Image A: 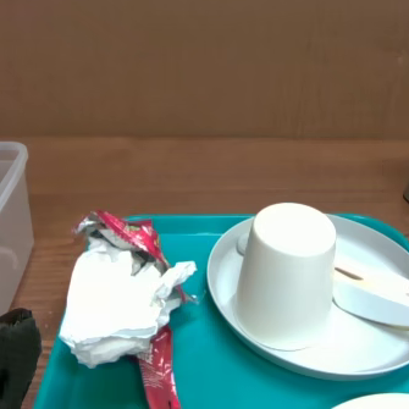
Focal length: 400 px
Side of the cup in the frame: right.
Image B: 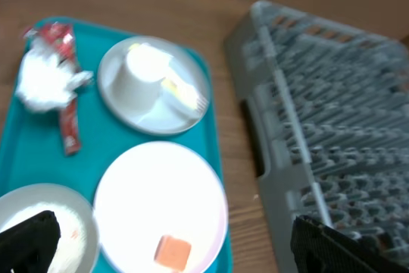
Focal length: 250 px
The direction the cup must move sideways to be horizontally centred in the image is right.
